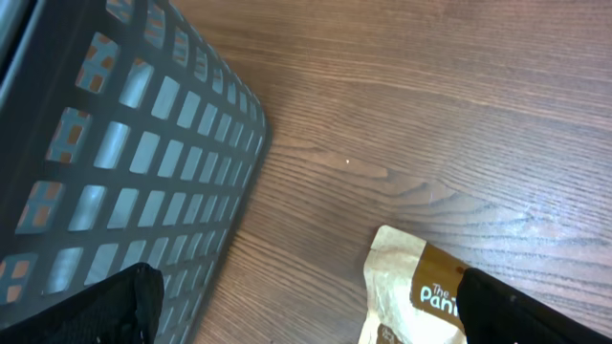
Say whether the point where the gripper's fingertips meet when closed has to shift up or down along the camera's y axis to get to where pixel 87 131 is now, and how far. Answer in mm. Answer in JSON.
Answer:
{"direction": "up", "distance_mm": 54}

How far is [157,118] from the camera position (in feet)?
0.612

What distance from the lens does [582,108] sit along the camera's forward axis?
274 millimetres

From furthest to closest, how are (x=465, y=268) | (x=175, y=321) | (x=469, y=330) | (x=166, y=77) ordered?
(x=175, y=321), (x=465, y=268), (x=166, y=77), (x=469, y=330)

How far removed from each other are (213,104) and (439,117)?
0.219 m

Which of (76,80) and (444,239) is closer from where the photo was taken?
(76,80)

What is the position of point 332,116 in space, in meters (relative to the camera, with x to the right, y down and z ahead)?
(0.029, -0.064, 0.352)

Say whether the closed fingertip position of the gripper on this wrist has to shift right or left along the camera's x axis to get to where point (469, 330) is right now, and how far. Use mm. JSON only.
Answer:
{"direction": "right", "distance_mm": 48}

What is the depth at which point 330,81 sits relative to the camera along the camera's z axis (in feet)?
1.177

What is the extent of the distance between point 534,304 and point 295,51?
1.199 feet

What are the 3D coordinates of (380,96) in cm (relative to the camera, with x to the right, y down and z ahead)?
(7.9, -8.2, 33.7)

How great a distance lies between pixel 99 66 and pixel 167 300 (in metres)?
0.203

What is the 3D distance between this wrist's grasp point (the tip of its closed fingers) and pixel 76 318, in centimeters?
5.7

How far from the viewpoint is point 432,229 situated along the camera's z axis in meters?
0.300

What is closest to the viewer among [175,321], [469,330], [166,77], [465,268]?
[469,330]

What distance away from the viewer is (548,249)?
267 millimetres

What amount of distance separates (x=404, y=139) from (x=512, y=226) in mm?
126

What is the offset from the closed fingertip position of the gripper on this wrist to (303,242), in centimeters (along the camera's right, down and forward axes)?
(-0.3, 4.3, 24.6)

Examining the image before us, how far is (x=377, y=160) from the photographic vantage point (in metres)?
0.327

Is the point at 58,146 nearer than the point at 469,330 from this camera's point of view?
No

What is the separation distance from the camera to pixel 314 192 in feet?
1.133

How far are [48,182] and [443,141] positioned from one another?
306 millimetres

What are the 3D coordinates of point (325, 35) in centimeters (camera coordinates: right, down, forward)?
(2.2, -16.4, 37.1)

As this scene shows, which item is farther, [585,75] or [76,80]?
[585,75]

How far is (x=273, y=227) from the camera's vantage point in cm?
35.6

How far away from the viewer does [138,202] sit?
0.638 ft

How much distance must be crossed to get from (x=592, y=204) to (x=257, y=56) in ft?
1.241
